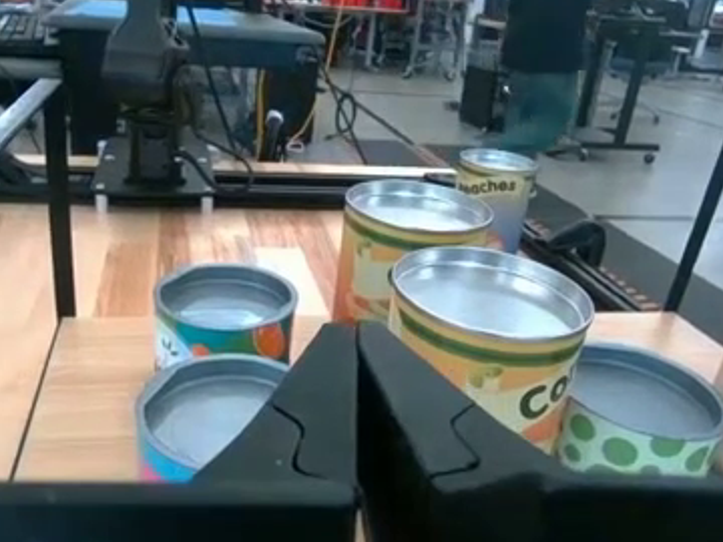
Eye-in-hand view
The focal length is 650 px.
### Which one is farther, camera-wise: the shelf cans located at 485,330 or the surface at 258,205?
A: the surface at 258,205 B: the shelf cans located at 485,330
A

### Say the depth of the surface at 41,189.
A: 1.04 m B: 0.64 m C: 0.39 m D: 0.24 m
B

### Quick one: depth of the surface at 446,480?
A: 0.10 m B: 0.06 m C: 0.04 m D: 0.02 m
B

